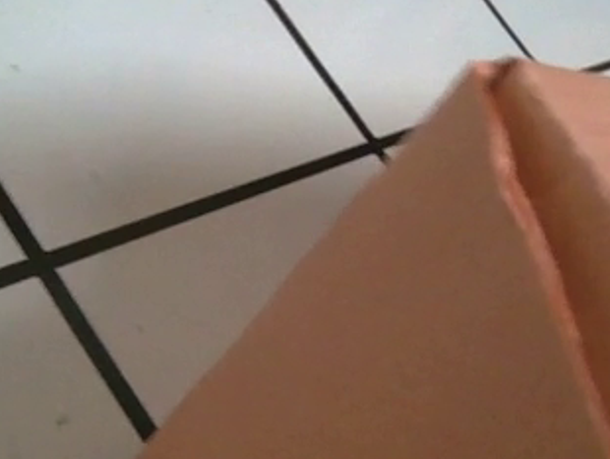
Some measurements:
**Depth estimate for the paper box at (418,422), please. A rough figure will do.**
approx. 0.07 meters

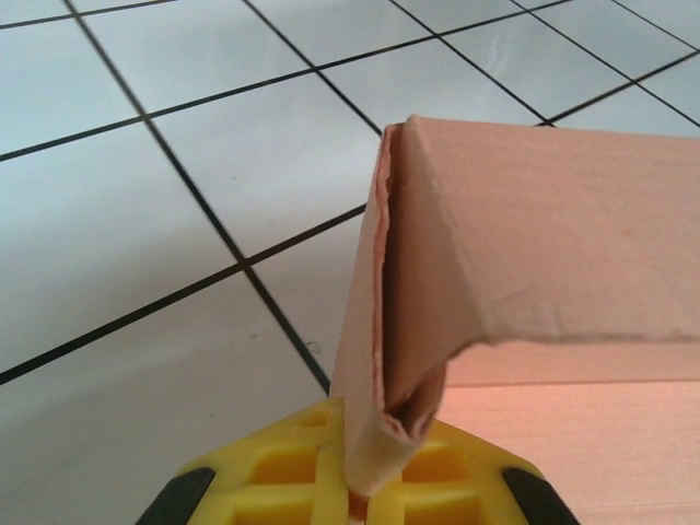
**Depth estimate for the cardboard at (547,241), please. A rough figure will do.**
approx. 0.05 meters

